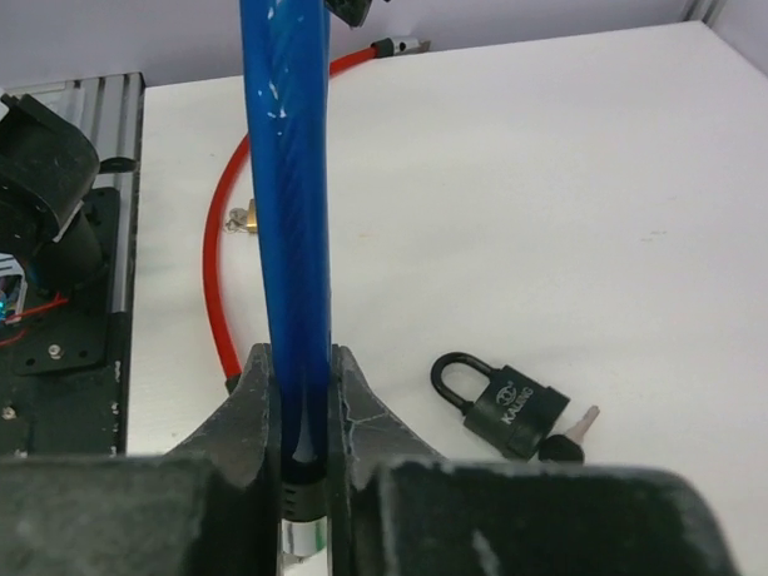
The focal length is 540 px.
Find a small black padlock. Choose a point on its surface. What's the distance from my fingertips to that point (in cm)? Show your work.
Where the fingertips would meet: pixel (308, 355), depth ~ 15.0 cm
Small black padlock: pixel (514, 412), depth ~ 35.2 cm
Forward = object depth - fingertip depth = 35.2 - 15.0 = 20.2 cm
Right of the fingertips ~ 13.2 cm
Down from the fingertips ~ 6.0 cm
Straight-line distance = sqrt(forward**2 + right**2 + down**2) = sqrt(20.2**2 + 13.2**2 + 6.0**2) = 24.9 cm
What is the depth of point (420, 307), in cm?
43.6
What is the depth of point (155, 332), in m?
0.432
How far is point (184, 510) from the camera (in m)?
0.033
